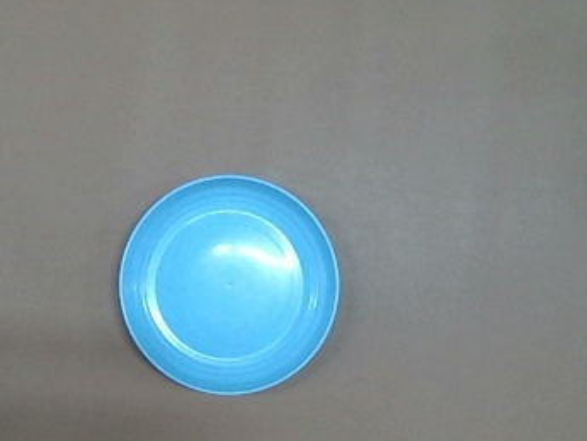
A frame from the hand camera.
Side to side, the width of the blue plate located at (230, 269) is about 20 cm.
